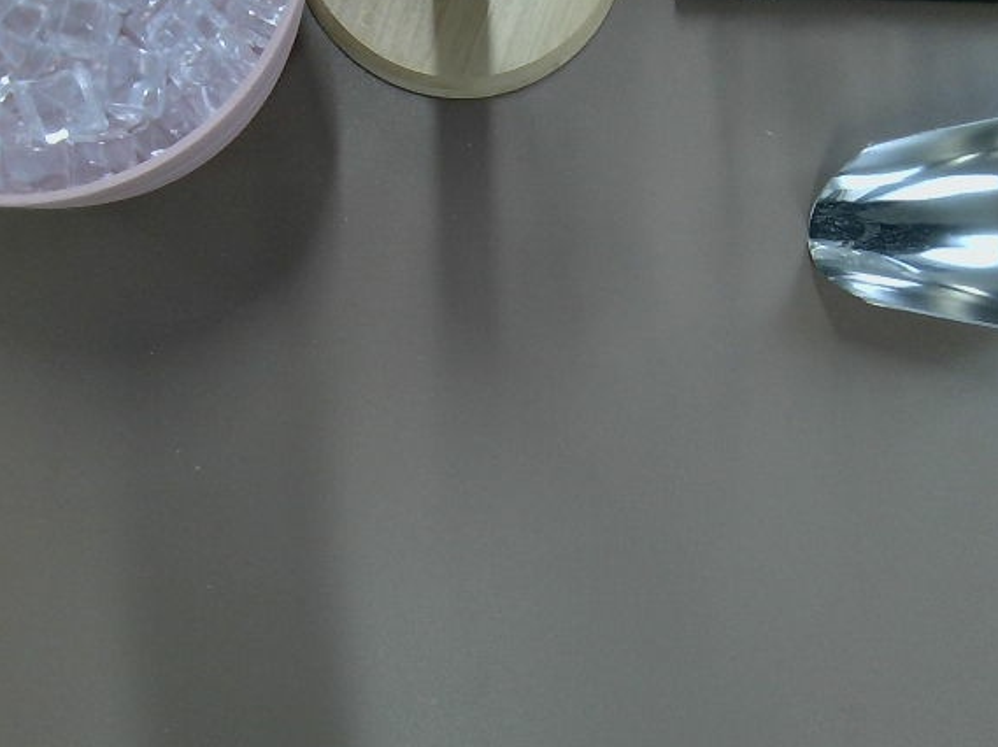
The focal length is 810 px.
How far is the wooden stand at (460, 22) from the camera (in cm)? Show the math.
Real span ≈ 12.8 cm
Edges: (320, 22), (602, 22)
Span in the image = 602 - 320 = 282 px
Distance = focal length · real span / span in the image = 810 · 12.8 / 282 = 36.8 cm
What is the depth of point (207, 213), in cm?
36.5
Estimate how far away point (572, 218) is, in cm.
37.1
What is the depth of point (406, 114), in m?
0.370
